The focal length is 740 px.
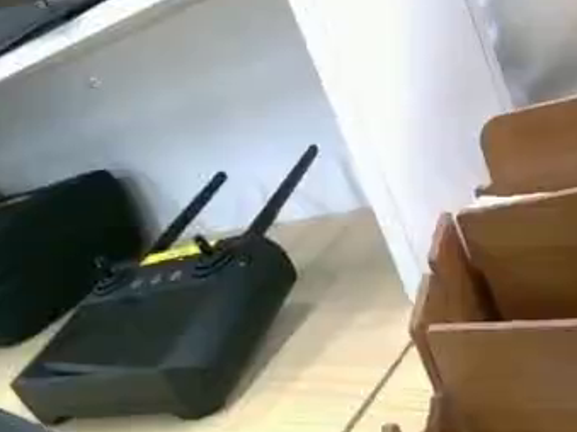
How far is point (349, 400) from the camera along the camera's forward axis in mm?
382

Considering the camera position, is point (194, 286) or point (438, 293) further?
point (194, 286)

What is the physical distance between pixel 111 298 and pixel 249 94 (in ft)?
0.764

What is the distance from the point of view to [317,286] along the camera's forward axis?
0.534 meters

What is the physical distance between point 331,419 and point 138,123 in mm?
463

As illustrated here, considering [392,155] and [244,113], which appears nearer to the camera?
[392,155]

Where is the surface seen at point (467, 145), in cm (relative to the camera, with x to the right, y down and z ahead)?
(12.0, -4.7, 49.0)

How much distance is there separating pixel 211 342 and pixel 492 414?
0.240 meters

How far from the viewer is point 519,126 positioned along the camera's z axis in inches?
9.68

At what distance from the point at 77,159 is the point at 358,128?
500mm

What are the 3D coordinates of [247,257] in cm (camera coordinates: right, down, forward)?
(-2.6, 2.7, 48.6)

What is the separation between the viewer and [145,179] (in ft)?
2.566

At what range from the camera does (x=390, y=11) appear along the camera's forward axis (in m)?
0.445

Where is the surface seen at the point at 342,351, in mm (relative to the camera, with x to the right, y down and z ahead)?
(32, 78, 432)

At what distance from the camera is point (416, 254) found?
431mm

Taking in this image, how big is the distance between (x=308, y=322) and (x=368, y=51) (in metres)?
0.179

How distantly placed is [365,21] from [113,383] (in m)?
0.261

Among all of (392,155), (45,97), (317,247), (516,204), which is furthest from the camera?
(45,97)

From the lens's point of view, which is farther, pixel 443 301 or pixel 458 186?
pixel 458 186

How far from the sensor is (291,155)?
2.191ft

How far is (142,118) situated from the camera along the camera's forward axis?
0.751 meters

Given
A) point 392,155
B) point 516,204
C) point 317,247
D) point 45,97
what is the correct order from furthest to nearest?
point 45,97 → point 317,247 → point 392,155 → point 516,204

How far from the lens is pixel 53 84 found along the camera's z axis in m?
0.801
